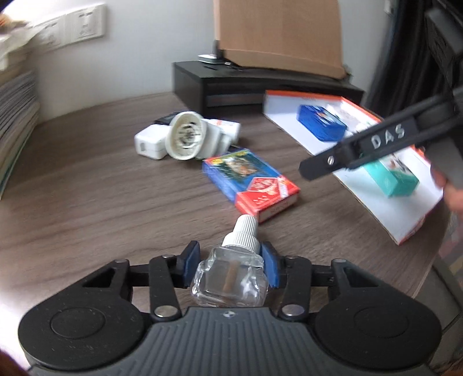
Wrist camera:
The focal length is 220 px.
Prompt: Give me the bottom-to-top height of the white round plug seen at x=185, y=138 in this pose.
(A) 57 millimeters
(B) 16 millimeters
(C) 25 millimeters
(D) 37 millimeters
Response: A

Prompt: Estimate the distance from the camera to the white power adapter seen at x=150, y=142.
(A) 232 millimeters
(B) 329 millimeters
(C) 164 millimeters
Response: A

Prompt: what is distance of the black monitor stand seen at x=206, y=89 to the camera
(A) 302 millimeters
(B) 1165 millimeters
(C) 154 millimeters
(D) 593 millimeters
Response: A

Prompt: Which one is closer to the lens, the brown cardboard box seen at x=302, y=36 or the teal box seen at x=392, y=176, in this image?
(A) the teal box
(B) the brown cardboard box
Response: A

